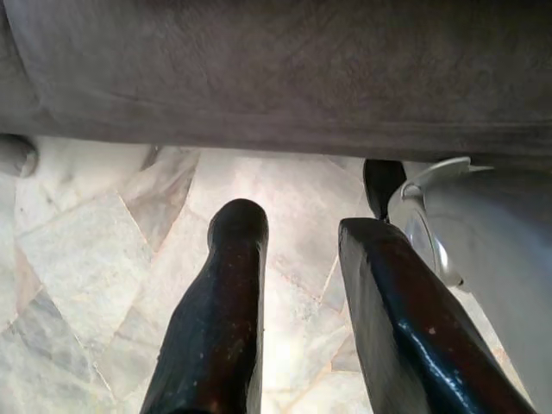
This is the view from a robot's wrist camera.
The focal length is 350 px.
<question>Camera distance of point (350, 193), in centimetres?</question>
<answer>61.2</answer>
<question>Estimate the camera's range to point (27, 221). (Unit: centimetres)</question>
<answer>75.8</answer>
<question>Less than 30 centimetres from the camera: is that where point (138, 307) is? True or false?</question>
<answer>false</answer>
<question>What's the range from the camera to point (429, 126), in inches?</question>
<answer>8.6</answer>
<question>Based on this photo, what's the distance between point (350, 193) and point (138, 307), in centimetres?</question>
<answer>48.7</answer>
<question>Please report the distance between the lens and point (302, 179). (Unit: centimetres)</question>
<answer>62.6</answer>
